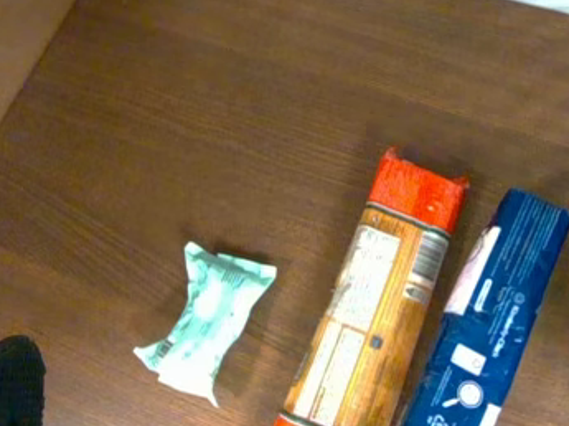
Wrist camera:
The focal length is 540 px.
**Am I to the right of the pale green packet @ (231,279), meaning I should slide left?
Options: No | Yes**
Yes

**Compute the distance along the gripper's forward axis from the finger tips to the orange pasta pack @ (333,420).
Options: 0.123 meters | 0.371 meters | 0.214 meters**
0.214 meters

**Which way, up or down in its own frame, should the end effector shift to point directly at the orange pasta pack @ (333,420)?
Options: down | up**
down

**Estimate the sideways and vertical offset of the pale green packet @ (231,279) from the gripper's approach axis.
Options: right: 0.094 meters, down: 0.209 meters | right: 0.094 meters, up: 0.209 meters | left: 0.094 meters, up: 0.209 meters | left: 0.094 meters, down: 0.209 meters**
left: 0.094 meters, down: 0.209 meters

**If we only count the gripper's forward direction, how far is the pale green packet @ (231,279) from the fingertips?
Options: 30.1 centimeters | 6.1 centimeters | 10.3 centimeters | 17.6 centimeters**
30.1 centimeters

